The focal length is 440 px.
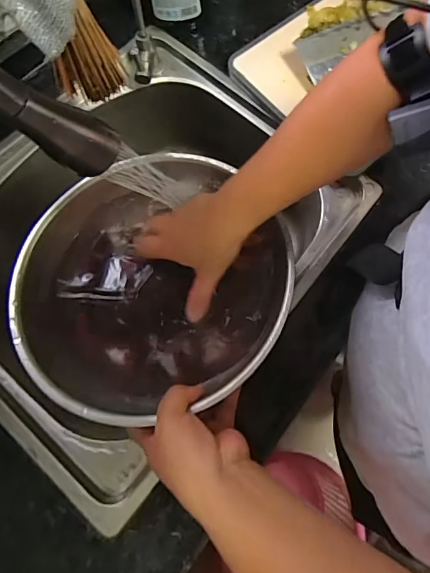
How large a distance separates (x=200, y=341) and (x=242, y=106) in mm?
313

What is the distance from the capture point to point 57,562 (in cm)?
46.8

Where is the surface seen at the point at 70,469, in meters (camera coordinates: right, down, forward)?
(-0.129, 0.162, 0.493)

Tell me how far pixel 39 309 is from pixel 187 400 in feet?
0.57

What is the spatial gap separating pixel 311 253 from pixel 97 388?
0.869ft

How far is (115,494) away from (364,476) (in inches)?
9.83

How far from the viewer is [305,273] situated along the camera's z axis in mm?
508

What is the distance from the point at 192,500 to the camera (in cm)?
35.2

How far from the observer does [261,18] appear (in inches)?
22.81

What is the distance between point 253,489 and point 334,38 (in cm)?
50.0

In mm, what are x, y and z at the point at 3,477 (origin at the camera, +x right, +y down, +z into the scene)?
(-230, 200, 601)

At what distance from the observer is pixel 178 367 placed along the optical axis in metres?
0.48

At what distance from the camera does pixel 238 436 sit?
1.300 feet

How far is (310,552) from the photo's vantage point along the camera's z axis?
1.065 ft

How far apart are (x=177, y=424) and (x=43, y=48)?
311 millimetres

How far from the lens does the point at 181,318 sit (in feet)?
1.57

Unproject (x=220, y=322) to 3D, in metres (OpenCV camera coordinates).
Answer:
(0.011, 0.029, 0.471)

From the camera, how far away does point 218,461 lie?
365mm
